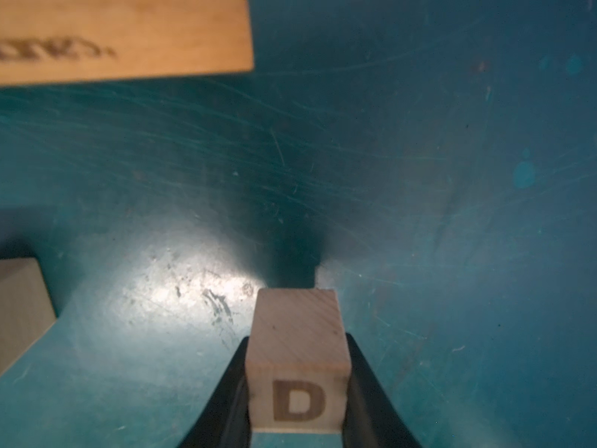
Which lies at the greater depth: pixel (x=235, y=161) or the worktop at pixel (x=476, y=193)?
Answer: the worktop at pixel (x=476, y=193)
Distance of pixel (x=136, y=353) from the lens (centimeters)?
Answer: approx. 12.0 centimeters
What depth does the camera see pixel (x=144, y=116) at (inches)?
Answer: approx. 3.6 inches
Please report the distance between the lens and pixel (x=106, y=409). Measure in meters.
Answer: approx. 0.126 meters
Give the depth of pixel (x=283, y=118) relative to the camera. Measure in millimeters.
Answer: approx. 100 millimeters
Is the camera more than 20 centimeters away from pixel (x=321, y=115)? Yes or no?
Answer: no
